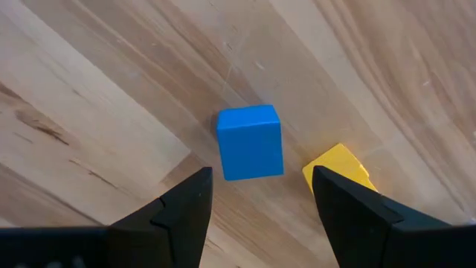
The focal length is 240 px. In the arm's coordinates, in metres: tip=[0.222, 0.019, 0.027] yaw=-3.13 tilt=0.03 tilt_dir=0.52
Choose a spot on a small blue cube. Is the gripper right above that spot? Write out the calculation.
Small blue cube: pixel (250, 141)
Where the gripper would land: (264, 162)
Error right in the picture ≈ -0.007 m
Error up in the picture ≈ 0.011 m
Picture right, in the arm's axes = (cos(yaw), sin(yaw)) = (cos(-3.13), sin(-3.13)) = (-1.000, -0.012)
Picture up, in the arm's axes = (-sin(yaw), cos(yaw)) = (0.012, -1.000)
Move = error right * picture right + error up * picture up = -0.007 * (-1.000, -0.012) + 0.011 * (0.012, -1.000) = (0.007, -0.011) m
Target = tip + move = (0.222, 0.019) + (0.007, -0.011) = (0.229, 0.008) m
Length of the move = sqrt(0.007^2 + (-0.011)^2) = 0.013 m
Lined up (within 0.02 m)? 0.013 < 0.02, so yes
